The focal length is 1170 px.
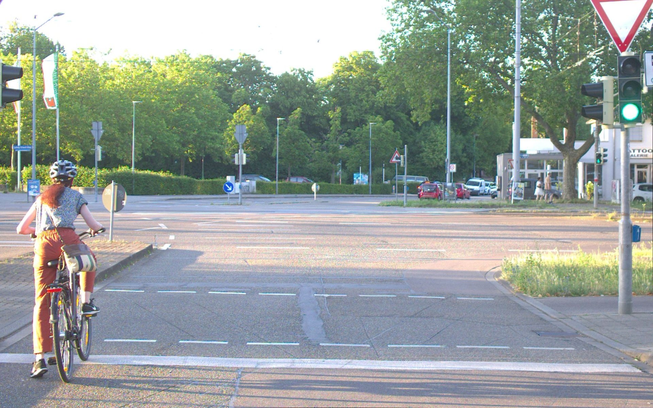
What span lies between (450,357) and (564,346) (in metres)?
1.64

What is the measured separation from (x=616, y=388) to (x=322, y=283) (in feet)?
28.6

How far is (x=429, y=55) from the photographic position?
66.1 metres

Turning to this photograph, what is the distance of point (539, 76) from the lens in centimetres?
7378

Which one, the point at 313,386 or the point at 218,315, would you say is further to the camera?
the point at 218,315

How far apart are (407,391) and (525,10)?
194 ft

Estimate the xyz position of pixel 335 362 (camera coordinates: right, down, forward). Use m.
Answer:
(0.10, 1.44, 10.35)

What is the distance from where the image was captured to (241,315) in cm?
1368

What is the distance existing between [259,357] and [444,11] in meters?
58.0

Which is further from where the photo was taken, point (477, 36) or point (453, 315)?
point (477, 36)

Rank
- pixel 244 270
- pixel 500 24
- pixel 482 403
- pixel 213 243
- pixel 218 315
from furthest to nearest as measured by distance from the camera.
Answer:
pixel 500 24 > pixel 213 243 > pixel 244 270 > pixel 218 315 > pixel 482 403

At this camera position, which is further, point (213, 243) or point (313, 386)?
point (213, 243)

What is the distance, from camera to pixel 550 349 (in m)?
11.7

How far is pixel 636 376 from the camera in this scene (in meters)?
9.92

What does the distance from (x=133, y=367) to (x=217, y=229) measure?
21.2m

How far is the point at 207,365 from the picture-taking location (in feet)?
32.9

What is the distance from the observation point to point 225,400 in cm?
839

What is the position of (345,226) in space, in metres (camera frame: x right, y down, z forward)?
(0.60, 0.75, 32.58)

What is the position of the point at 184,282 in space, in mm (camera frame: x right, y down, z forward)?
(-2079, 1220, 17348)

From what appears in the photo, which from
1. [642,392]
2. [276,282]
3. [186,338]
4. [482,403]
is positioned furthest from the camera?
[276,282]

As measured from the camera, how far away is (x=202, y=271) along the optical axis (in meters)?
19.2

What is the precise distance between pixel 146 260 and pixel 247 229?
32.0ft

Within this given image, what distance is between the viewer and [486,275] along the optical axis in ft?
65.6
